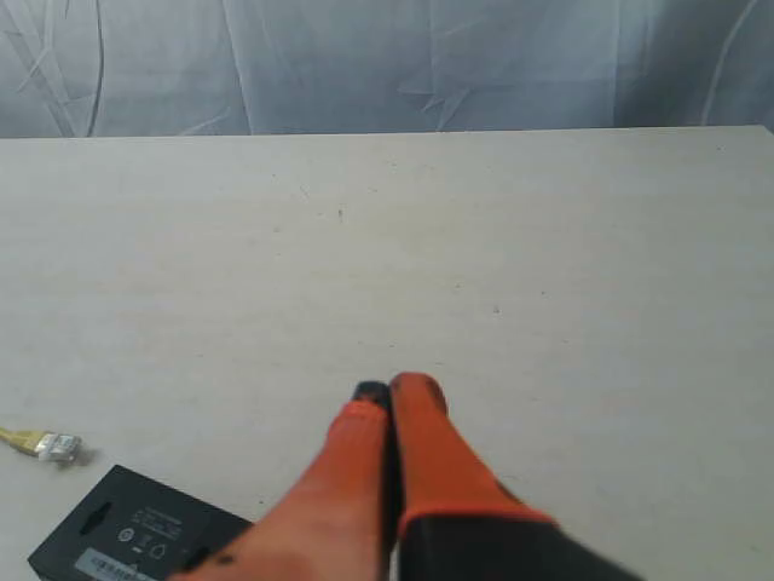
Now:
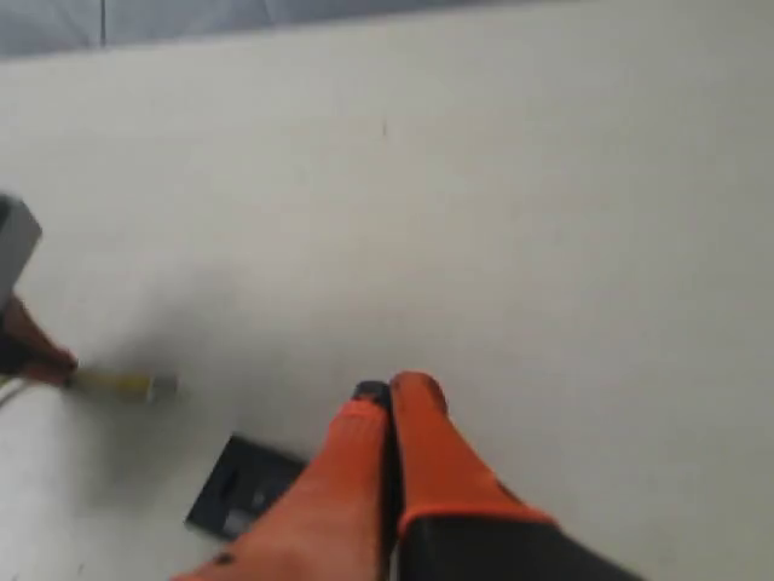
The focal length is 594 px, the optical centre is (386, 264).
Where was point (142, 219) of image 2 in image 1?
[68, 273]
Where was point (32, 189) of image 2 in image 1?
out of view
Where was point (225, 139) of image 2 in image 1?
[172, 220]
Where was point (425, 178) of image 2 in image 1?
[363, 262]
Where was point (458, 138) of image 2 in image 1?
[398, 237]
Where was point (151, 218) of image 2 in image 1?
[78, 273]
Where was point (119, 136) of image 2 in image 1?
[65, 210]
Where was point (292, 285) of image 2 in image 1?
[213, 335]
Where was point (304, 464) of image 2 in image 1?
[190, 502]
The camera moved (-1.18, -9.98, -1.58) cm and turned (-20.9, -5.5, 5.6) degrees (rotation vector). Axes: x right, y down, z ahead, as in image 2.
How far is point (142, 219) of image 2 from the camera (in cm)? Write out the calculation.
Same point in image 1: (68, 273)
Lens distortion: small
Without the rotation = (68, 273) rotated by (20.9, 5.5, -5.6) degrees = (116, 82)
Parallax in y = 82 - 219 = -137 px
Pixels from centre = 82 - 264 = -182 px
Depth = (focal length · move down - pixels from centre · move ahead) / parallax = (594 · (-9.98) - (-182) · (-1.58)) / (-137) = (-5928.12 - 287.56) / (-137) = -6215.68 / (-137) = 45.4 cm
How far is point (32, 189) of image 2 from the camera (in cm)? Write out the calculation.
Same point in image 1: out of view, so can't triangulate
Estimated depth ≈ 48.4 cm
